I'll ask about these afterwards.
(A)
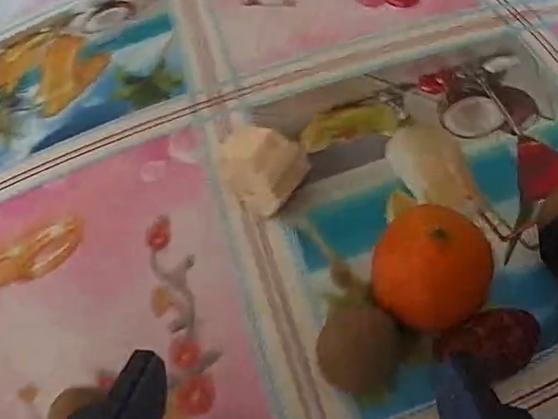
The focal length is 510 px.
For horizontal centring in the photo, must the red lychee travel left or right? left
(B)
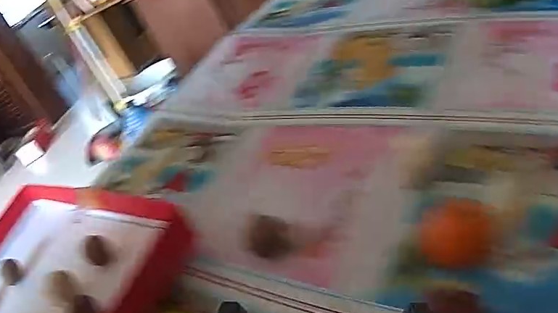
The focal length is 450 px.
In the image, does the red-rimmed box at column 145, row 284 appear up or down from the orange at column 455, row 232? down
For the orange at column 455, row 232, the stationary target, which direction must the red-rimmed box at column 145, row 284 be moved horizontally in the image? right
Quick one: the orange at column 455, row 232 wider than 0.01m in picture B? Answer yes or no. yes
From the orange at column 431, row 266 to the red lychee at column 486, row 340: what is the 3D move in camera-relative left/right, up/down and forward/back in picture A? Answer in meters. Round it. 0.02m right, 0.02m down, 0.00m forward
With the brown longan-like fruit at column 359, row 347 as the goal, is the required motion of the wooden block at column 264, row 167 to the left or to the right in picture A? right
